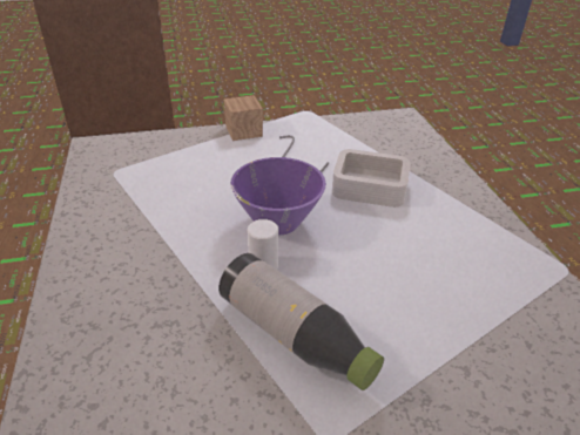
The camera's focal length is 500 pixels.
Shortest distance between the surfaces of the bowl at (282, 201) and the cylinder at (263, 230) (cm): 1.0
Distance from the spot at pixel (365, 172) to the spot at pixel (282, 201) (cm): 12.2
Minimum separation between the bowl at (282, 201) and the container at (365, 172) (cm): 4.0
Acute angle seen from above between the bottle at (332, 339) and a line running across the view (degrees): 43
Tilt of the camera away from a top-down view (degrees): 52
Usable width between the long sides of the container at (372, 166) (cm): 5.3
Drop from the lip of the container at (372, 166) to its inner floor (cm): 2.1
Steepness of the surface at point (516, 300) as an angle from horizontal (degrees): 0
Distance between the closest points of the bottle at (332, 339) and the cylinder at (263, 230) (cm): 0.7
